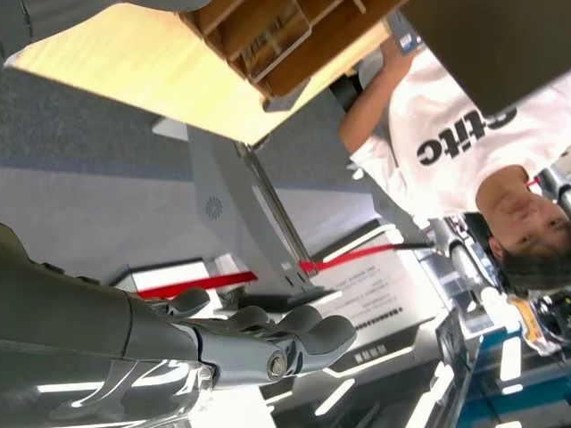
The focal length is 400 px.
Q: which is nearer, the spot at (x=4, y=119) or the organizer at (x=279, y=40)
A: organizer at (x=279, y=40)
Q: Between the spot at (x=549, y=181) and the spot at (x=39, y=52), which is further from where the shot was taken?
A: spot at (x=549, y=181)
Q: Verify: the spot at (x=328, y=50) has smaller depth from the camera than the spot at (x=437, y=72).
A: yes
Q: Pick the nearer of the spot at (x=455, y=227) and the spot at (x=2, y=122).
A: spot at (x=2, y=122)
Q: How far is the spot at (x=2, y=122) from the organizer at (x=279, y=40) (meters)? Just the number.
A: 1.57
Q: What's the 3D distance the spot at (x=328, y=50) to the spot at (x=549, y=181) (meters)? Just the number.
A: 2.29
